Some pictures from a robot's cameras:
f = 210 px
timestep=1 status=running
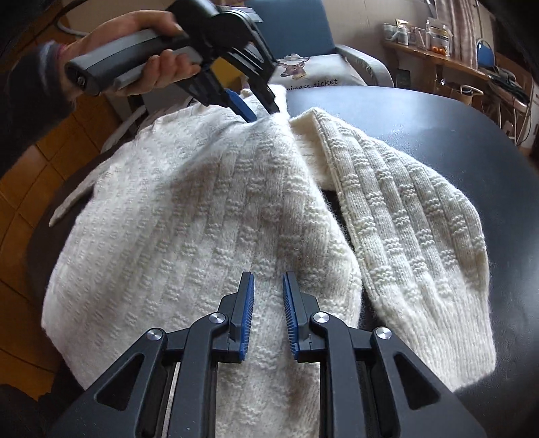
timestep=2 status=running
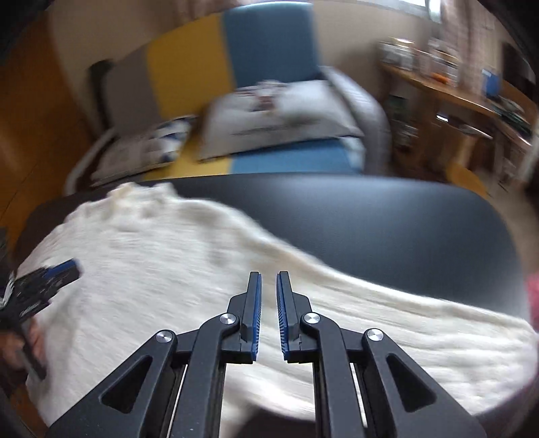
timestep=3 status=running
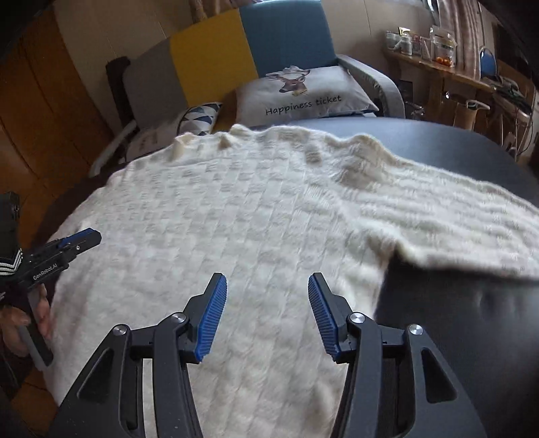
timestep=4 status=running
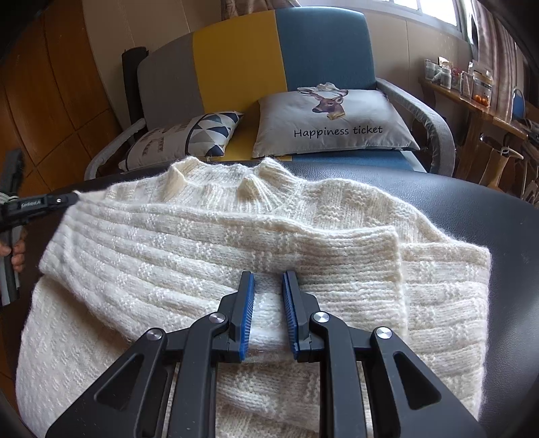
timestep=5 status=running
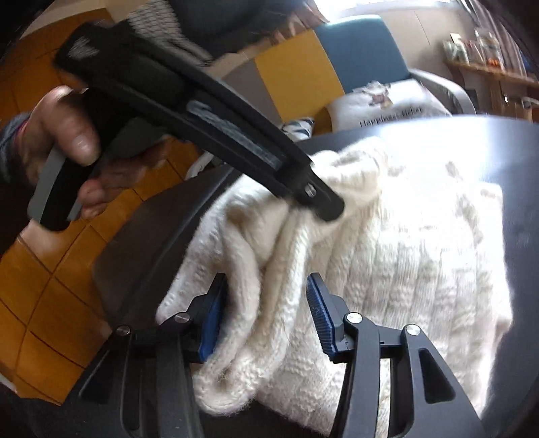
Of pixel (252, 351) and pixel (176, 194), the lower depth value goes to pixel (252, 351).
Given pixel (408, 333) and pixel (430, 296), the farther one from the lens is pixel (430, 296).
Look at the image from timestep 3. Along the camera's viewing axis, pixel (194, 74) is 0.767 metres out.
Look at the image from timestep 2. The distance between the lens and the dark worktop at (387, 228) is 0.200 metres.
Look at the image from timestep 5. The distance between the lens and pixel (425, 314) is 0.101 metres.
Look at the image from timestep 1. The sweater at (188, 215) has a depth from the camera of 0.187 metres.
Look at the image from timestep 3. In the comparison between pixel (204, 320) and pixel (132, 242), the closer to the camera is pixel (204, 320).
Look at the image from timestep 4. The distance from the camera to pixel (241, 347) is 0.067 metres.
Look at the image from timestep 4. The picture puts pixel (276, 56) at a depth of 0.617 metres.
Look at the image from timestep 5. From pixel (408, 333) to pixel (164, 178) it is 1.648 metres.
